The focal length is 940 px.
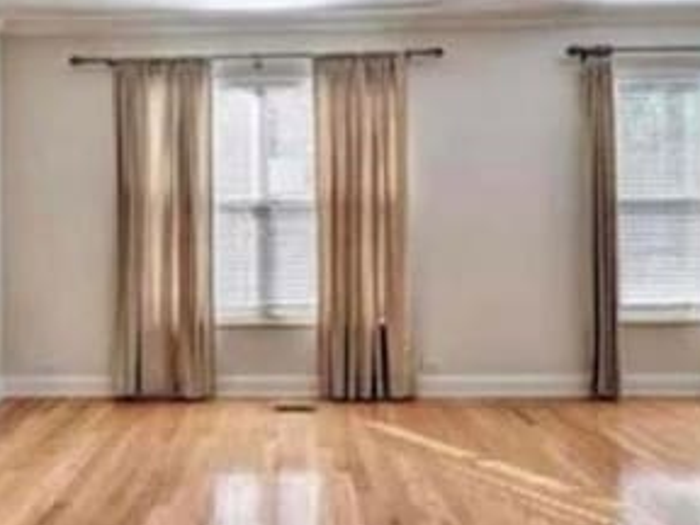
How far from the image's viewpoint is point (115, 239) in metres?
6.44

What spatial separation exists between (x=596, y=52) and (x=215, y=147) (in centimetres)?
267

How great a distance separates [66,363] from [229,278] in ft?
4.24

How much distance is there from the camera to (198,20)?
6344 mm

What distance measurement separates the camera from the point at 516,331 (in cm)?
664

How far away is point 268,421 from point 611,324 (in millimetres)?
2409

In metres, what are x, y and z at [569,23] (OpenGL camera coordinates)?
(1.49, 1.64, -6.51)

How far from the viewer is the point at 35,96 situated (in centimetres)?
642

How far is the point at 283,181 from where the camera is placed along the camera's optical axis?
655cm

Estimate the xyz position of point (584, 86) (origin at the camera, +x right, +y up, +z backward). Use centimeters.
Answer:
(158, 120, -652)

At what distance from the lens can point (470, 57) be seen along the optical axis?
6537 mm

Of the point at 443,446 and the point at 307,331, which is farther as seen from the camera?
the point at 307,331

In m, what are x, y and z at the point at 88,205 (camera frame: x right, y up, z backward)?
(-1.84, 0.40, -6.48)

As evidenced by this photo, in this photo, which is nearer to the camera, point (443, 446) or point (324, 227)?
point (443, 446)

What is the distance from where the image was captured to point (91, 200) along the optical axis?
6479 mm

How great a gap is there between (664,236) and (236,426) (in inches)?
126

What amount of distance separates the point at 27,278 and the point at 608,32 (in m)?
4.37

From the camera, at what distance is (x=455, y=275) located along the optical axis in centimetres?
660

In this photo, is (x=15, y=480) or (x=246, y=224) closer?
(x=15, y=480)

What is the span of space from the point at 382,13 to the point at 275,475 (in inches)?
127

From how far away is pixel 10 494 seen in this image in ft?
13.8
